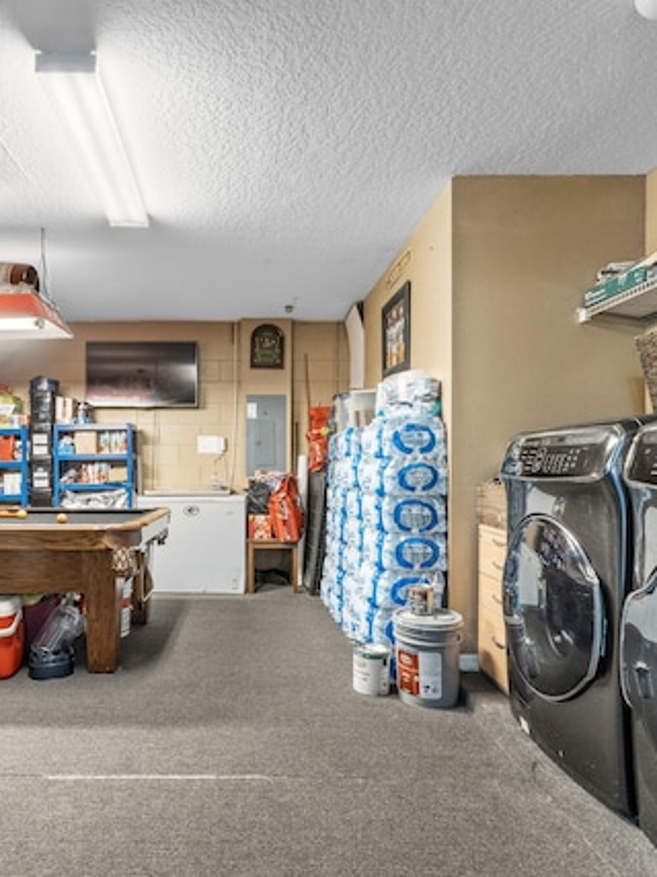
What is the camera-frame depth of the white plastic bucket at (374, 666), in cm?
285.0
